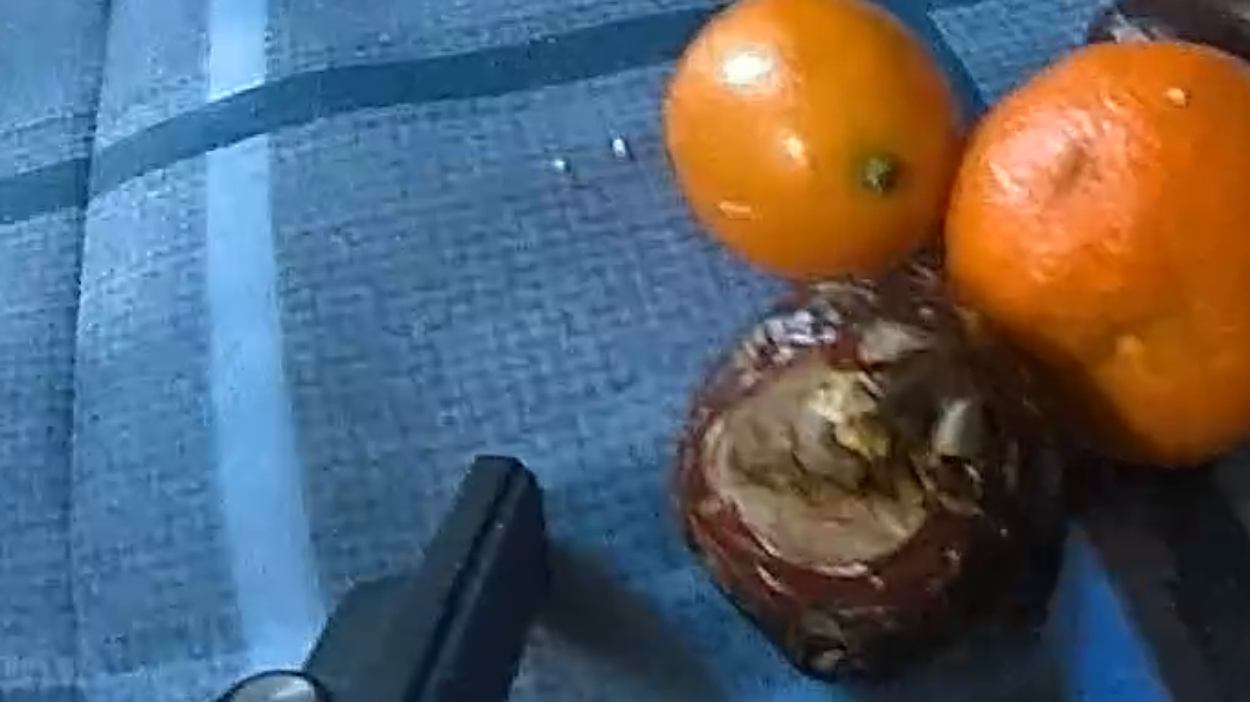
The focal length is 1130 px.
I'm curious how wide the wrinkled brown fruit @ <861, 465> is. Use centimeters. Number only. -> 3.7
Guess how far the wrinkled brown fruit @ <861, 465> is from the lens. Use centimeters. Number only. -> 9.8
